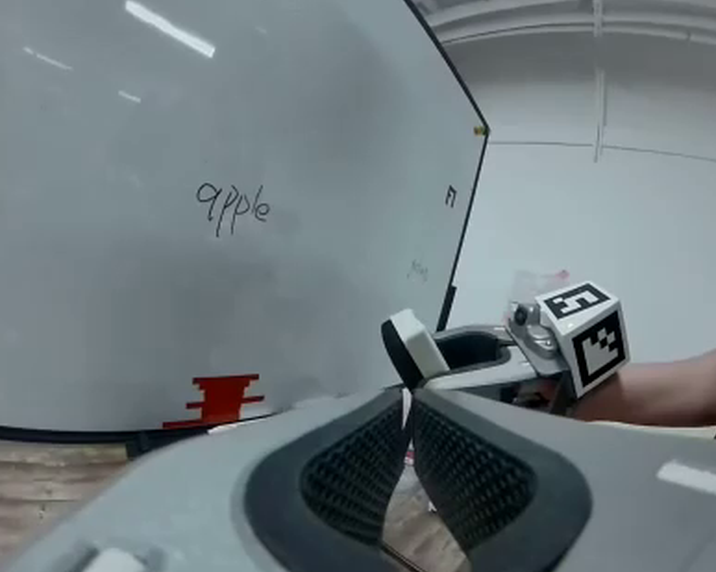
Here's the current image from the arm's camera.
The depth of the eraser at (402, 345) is 0.223m.
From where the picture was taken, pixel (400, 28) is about 0.469m away.
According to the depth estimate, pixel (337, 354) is 0.592m from the camera.
